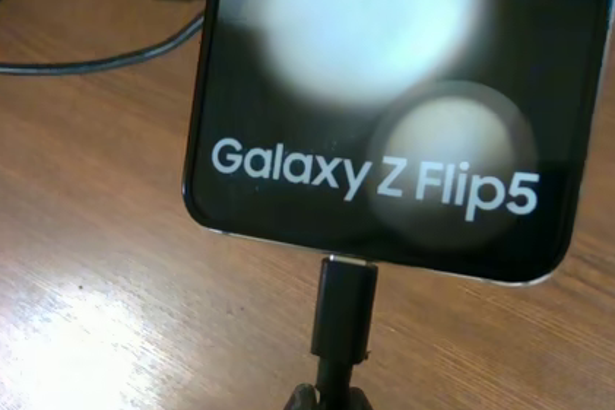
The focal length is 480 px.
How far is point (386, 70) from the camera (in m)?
0.080
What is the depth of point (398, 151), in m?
0.080
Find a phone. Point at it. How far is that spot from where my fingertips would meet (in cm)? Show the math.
Where the fingertips would meet: pixel (335, 409), depth ≈ 9.5 cm
Phone: pixel (400, 85), depth ≈ 8.0 cm
Forward = object depth - fingertip depth = 8.0 - 9.5 = -1.5 cm
Right of the fingertips ≈ 1.1 cm
Down from the fingertips ≈ -6.0 cm
Total distance = √(forward² + right² + down²) = √((-1.5)² + 1.1² + (-6.0)²) = 6.3 cm
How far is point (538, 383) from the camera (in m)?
0.285
